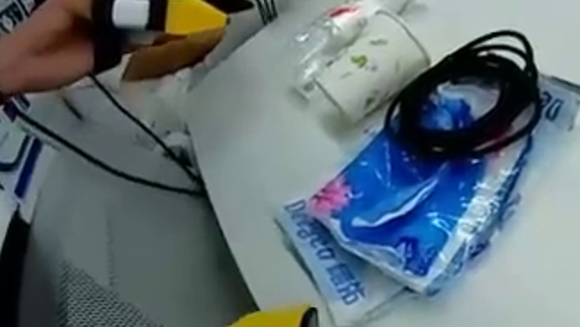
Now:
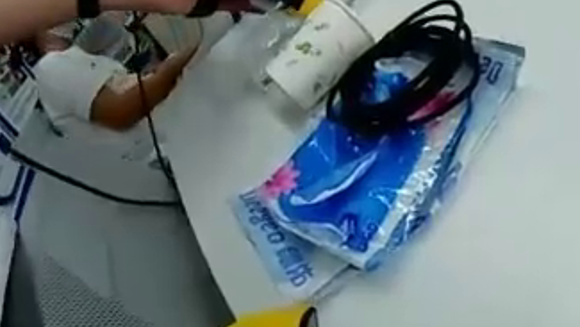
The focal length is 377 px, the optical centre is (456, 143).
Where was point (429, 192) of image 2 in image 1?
[489, 222]
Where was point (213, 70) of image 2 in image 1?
[249, 68]
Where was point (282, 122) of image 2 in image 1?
[326, 131]
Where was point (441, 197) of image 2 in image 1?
[501, 227]
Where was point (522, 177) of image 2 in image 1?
[576, 213]
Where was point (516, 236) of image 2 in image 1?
[570, 269]
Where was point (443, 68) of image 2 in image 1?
[510, 104]
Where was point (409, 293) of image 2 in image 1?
[464, 318]
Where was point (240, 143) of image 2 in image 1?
[278, 149]
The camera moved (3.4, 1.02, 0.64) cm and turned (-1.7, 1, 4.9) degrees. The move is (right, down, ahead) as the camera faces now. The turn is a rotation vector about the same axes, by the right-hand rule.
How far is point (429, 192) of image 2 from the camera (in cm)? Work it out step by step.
Match in image 1: (489, 222)
Lens distortion: small
Without the rotation = (489, 222) rotated by (1.7, -1, -4.9) degrees = (488, 207)
Shift in x = 488 − 429 = 59 px
Pixels from centre = 488 − 456 = 32 px
Depth = (focal length × move right − pixels from centre × move ahead) ÷ shift = (377 × 3.4 − 32 × 0.64) ÷ 59 = (1281.8 − 20.48) ÷ 59 = 1261.32 ÷ 59 = 21.4 cm
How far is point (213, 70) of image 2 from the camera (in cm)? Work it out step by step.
Match in image 1: (249, 68)
Lens distortion: too large to triangulate
Depth by eye ≈ 44.0 cm
